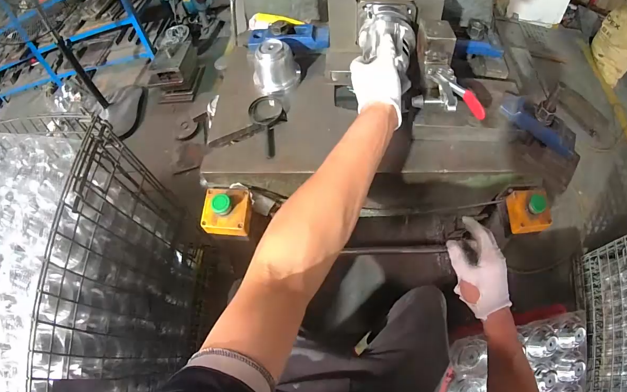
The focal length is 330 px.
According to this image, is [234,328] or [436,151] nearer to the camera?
[234,328]

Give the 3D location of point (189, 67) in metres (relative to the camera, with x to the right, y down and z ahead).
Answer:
(-0.636, -0.645, 1.472)

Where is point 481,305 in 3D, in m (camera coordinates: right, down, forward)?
(0.219, 0.148, 0.368)

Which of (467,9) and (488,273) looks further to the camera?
(467,9)

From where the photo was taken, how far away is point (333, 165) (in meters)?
0.365

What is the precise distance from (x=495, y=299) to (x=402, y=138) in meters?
0.293

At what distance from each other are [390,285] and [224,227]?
0.842m

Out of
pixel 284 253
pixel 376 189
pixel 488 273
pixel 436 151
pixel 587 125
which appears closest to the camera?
pixel 284 253

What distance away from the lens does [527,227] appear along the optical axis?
19.08 inches

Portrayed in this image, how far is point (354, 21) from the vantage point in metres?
0.493

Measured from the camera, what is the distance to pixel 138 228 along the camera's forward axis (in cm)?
70.3

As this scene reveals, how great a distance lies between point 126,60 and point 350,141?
190.0 cm

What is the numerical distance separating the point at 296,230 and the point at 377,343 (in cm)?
41.4

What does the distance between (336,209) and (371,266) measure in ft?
2.946

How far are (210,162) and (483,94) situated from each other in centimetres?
49.0

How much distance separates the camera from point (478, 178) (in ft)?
1.659

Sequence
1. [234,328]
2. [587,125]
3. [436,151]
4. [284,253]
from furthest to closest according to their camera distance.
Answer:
[587,125] > [436,151] > [284,253] > [234,328]

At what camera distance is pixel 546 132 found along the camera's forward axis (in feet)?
1.399

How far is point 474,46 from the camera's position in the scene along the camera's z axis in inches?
21.12

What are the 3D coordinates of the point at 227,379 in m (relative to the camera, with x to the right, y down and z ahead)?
(-0.065, 0.142, 0.214)

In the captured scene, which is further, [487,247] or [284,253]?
[487,247]

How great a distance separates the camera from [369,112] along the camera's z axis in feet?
1.254

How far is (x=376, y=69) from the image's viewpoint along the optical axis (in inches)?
16.08
